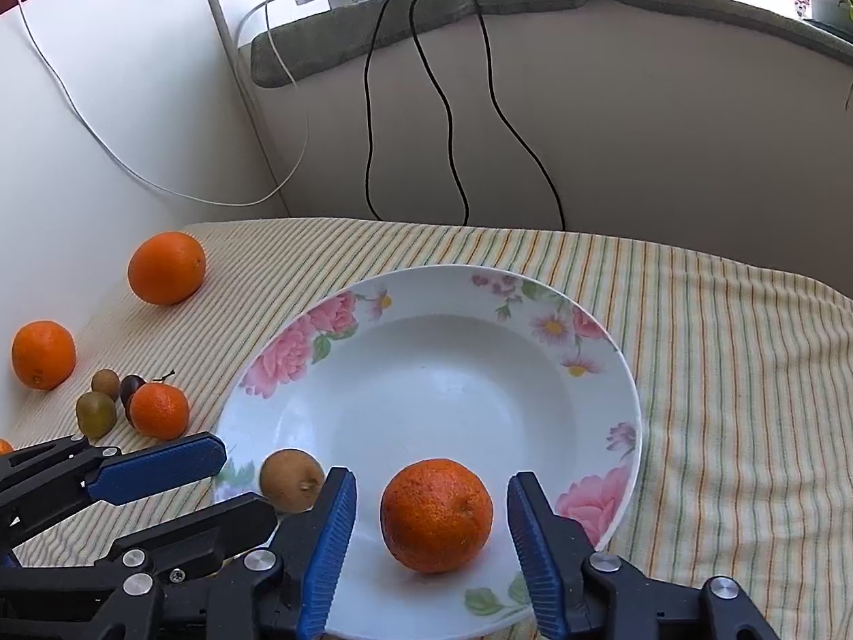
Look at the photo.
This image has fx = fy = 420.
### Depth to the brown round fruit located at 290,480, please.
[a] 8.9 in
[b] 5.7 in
b

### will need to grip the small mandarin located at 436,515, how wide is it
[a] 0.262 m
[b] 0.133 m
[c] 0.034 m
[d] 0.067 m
c

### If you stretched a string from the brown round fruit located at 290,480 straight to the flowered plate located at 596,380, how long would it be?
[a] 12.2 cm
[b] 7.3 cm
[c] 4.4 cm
a

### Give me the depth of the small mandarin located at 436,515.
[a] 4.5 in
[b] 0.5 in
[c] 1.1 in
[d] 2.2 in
a

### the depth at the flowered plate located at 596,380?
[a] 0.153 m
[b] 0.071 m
a

